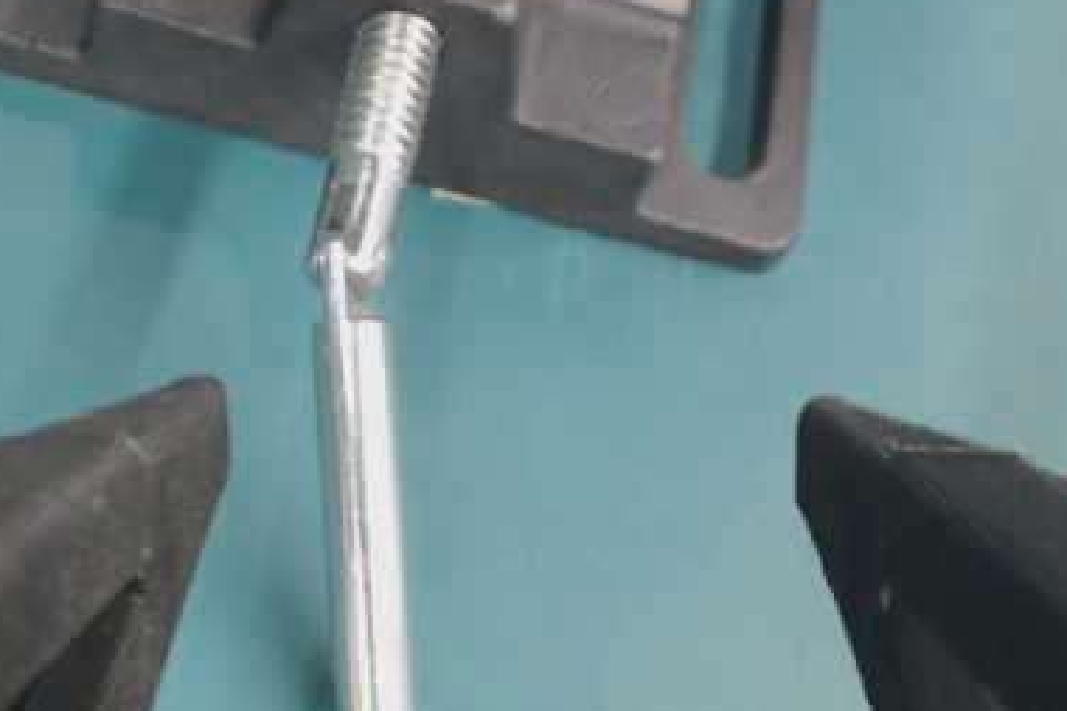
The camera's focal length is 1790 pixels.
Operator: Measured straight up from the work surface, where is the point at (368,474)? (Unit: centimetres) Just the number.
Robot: 3
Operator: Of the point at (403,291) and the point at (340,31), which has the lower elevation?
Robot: point at (403,291)
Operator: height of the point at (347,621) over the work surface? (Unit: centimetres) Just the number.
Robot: 2
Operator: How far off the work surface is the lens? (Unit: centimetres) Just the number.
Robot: 26
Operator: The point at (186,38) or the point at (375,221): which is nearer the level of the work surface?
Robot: point at (186,38)
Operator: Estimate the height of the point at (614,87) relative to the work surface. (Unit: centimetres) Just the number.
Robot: 2
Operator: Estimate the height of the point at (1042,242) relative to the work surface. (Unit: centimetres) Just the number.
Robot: 0
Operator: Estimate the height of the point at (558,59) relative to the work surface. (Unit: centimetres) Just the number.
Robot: 2
